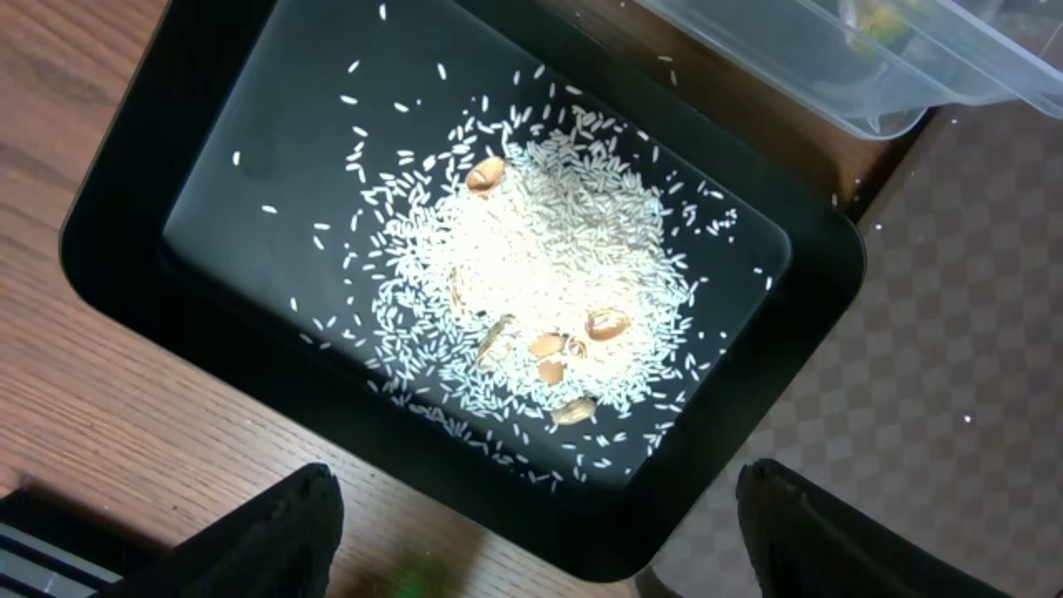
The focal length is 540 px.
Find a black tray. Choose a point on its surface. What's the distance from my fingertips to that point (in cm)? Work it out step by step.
Where the fingertips would meet: at (530, 491), depth ≈ 9.5 cm
Black tray: at (115, 249), depth ≈ 22.1 cm
Ahead = object depth - fingertip depth = 22.1 - 9.5 = 12.6 cm
Right of the fingertips ≈ -17.3 cm
Down from the fingertips ≈ -5.5 cm
Straight-line distance = sqrt(ahead^2 + right^2 + down^2) = sqrt(12.6^2 + (-17.3)^2 + (-5.5)^2) = 22.1 cm
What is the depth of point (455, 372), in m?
0.25
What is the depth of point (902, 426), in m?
0.26
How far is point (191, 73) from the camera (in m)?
0.21
